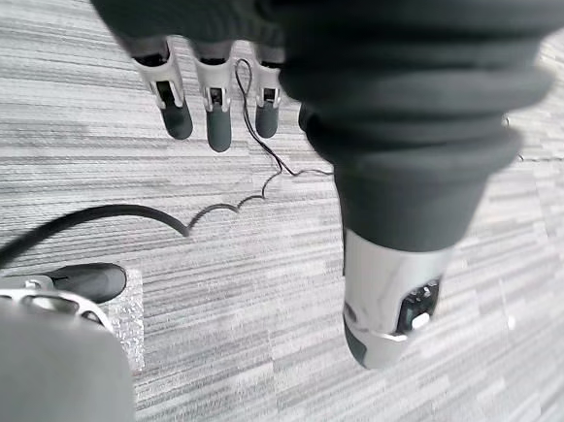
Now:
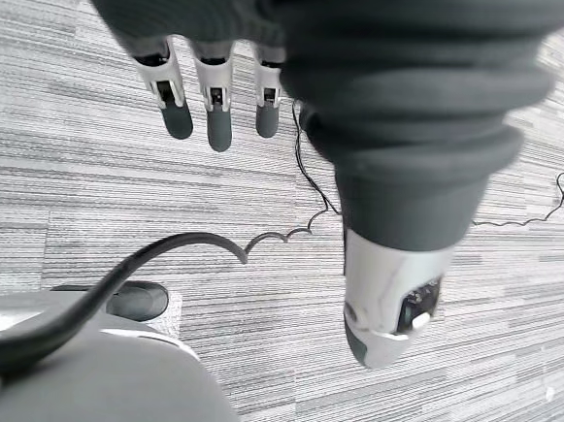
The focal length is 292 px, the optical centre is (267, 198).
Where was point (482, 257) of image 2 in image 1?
hidden
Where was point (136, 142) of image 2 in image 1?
[67, 118]
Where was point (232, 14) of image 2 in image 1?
on the gripper
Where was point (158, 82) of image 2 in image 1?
on the gripper
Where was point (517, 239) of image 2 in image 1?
hidden
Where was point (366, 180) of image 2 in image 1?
on the gripper
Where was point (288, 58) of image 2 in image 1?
on the gripper
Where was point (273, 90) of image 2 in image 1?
on the gripper
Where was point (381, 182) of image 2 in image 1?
on the gripper
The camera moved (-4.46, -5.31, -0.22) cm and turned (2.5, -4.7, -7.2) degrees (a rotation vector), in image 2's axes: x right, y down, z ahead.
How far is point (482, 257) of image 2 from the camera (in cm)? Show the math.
In image 1: hidden, so can't triangulate
Depth by eye ≈ 95.9 cm
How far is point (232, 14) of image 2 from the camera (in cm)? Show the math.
In image 1: it moves with the camera, so can't triangulate
Depth by eye ≈ 6.7 cm
